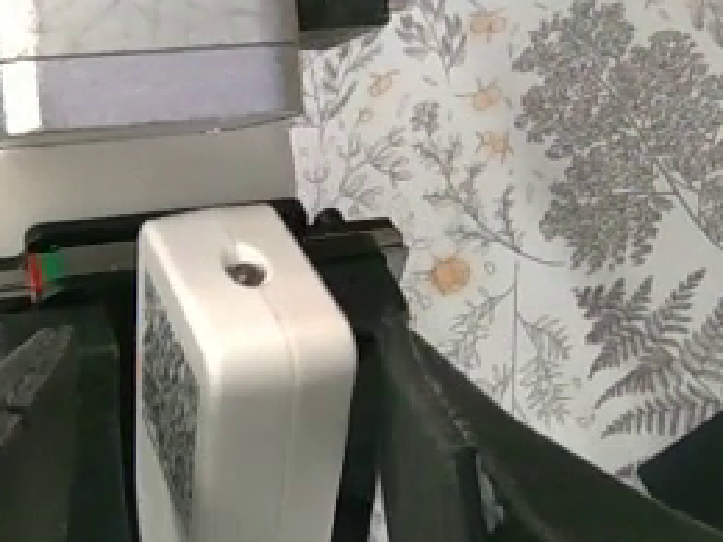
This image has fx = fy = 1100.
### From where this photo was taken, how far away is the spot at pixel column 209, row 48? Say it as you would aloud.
Five inches.

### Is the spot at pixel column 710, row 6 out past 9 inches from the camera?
Yes.

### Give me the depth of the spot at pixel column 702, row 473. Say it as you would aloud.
Sixteen inches.

